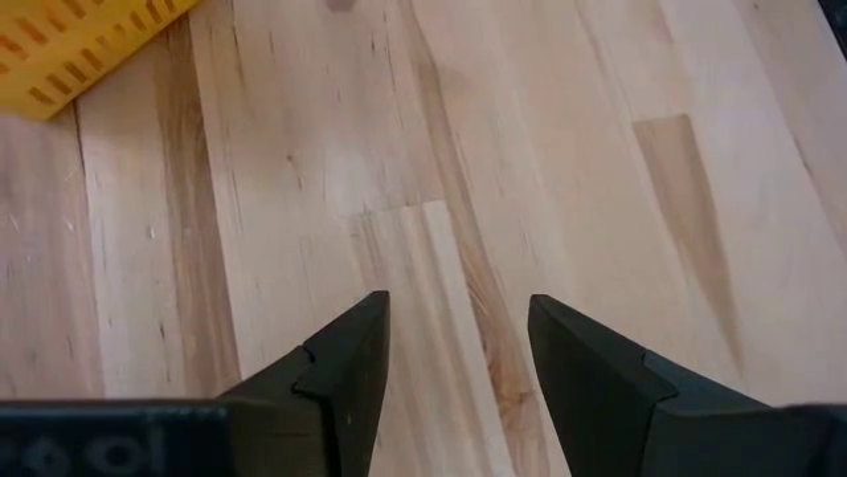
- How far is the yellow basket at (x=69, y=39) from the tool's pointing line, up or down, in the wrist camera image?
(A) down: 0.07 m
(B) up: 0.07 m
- (B) up: 0.07 m
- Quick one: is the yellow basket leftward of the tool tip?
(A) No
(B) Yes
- (B) Yes
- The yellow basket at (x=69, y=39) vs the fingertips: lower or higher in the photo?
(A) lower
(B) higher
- (B) higher
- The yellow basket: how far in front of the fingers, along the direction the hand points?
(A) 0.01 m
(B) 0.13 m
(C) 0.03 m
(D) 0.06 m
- (D) 0.06 m
